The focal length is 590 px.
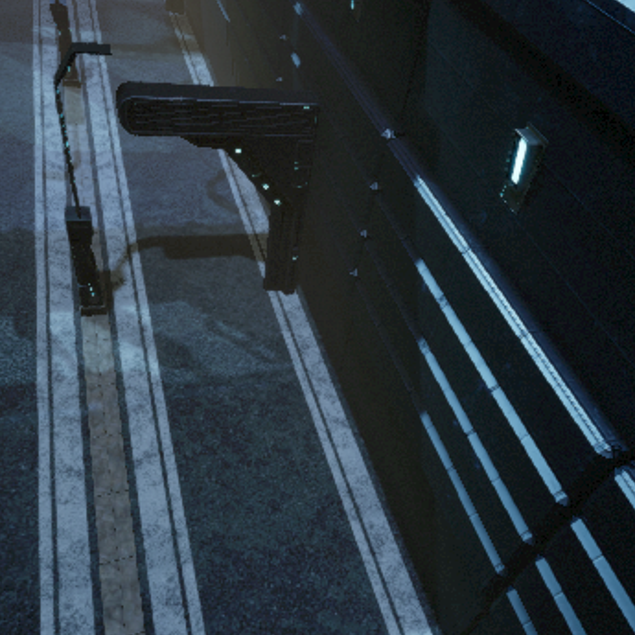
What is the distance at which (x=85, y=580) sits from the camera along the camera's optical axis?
9675 millimetres

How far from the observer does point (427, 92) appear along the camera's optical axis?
323 inches

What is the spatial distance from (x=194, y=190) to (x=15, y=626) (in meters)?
12.0

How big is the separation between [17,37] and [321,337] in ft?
56.1

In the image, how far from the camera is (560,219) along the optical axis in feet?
19.2

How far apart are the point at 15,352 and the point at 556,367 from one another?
431 inches

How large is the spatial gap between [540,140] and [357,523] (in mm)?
7617

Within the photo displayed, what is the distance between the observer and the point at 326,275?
1328 cm

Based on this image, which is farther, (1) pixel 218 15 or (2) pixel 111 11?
(2) pixel 111 11

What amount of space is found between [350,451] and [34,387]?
630 cm

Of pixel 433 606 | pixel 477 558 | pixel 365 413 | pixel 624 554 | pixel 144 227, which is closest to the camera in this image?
pixel 624 554

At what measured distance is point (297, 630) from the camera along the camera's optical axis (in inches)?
368

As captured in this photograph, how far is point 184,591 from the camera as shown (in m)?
9.65

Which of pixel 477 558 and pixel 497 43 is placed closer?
pixel 497 43

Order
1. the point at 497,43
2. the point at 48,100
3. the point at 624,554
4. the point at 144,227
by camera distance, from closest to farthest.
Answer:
the point at 624,554 → the point at 497,43 → the point at 144,227 → the point at 48,100

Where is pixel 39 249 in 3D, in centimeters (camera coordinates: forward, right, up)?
(1513, -646, 155)

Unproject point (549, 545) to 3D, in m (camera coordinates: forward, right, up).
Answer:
(6.18, 2.61, -2.57)

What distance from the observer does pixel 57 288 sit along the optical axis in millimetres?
14269

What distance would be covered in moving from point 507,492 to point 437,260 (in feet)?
10.5

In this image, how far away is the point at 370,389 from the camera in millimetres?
11435

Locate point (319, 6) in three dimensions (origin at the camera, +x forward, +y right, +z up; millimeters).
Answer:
(11947, 133, 6016)

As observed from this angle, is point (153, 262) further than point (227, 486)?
Yes

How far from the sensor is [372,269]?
10186 mm
